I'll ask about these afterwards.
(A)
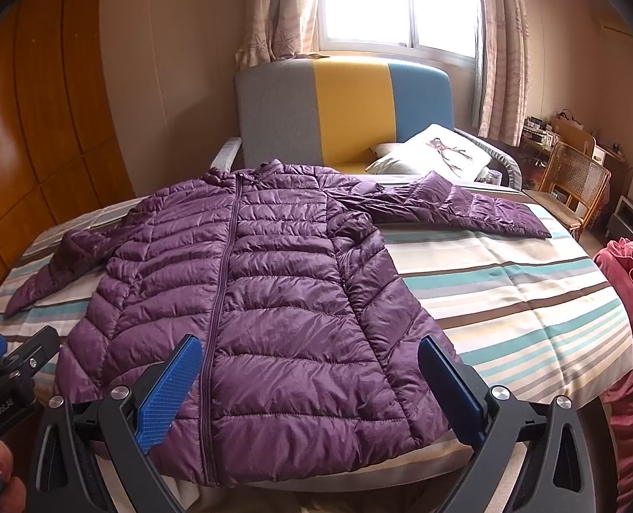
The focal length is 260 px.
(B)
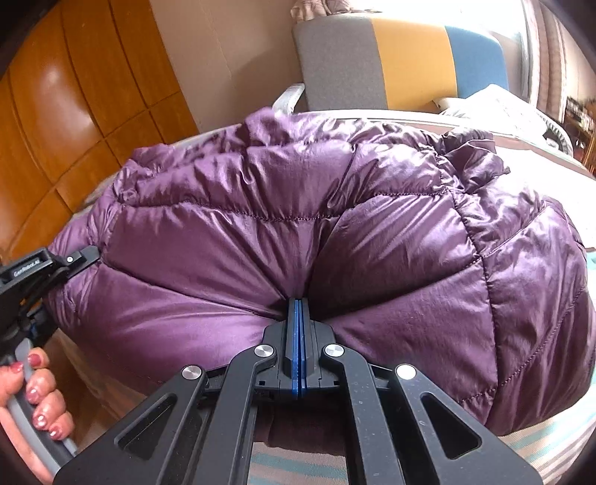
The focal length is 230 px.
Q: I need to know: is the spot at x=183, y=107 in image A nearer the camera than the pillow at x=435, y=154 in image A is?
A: no
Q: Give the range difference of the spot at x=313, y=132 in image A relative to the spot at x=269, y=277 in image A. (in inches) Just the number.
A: 34.6
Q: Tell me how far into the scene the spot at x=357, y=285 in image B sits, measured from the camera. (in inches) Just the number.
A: 4.0
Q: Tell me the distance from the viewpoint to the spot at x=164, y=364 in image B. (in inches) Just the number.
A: 3.3
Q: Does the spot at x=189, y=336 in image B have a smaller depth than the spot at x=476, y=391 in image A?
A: no
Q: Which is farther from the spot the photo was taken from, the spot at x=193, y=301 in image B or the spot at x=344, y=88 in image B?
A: spot at x=344, y=88 in image B
